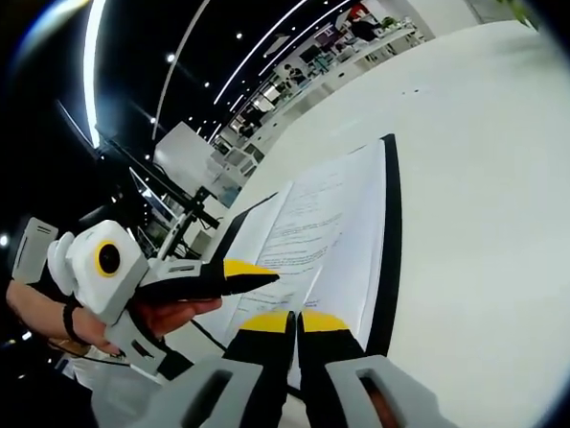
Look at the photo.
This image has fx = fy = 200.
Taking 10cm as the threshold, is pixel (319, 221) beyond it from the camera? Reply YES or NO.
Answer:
YES.
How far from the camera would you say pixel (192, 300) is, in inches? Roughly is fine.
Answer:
7in.
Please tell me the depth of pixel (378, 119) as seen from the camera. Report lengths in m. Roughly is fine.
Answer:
0.32m.
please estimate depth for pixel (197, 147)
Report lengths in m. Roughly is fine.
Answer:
4.32m.
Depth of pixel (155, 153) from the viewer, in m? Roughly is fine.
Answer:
3.84m.
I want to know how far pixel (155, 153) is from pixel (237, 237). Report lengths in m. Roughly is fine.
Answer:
4.68m.
